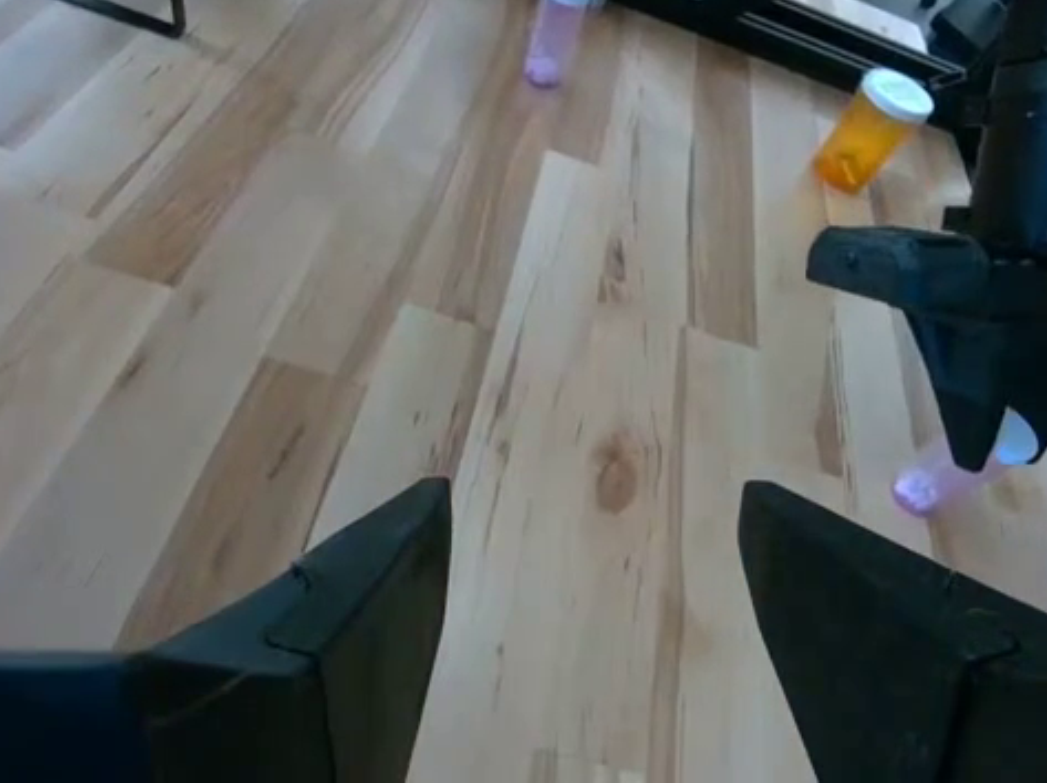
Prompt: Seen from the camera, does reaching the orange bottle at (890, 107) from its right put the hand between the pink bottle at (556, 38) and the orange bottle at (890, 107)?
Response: no

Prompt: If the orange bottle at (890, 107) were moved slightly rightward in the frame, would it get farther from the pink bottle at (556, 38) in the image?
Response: yes

